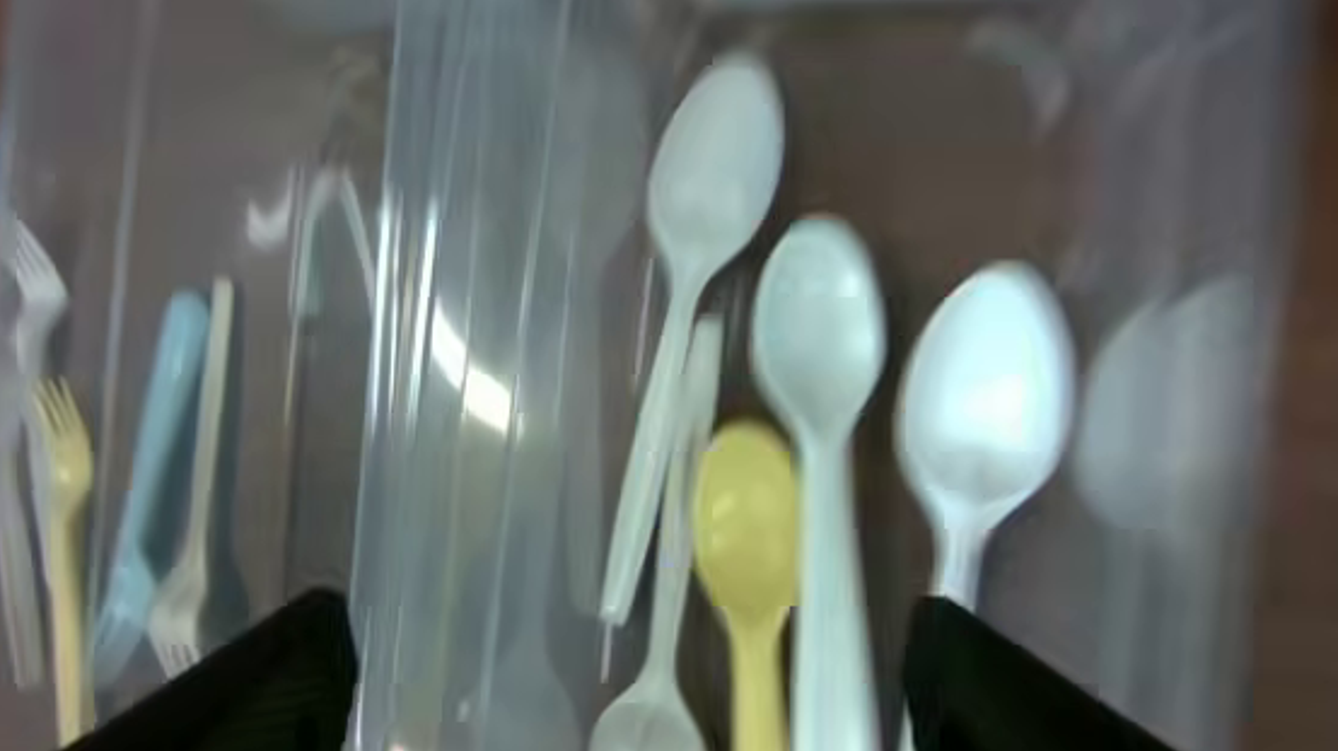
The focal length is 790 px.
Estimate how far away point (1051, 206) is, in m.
0.199
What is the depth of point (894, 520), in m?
0.209
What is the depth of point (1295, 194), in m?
0.181
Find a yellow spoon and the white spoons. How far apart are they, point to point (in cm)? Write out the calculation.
Yellow spoon: pixel (749, 544), depth ≈ 21.0 cm
White spoons: pixel (817, 322), depth ≈ 21.1 cm
Gap across the image ≈ 6.2 cm
Depth gap = 21.1 - 21.0 = 0.1 cm
Distance = √(gap across the image² + depth gap²) = √(6.2² + 0.1²) = 6.2 cm
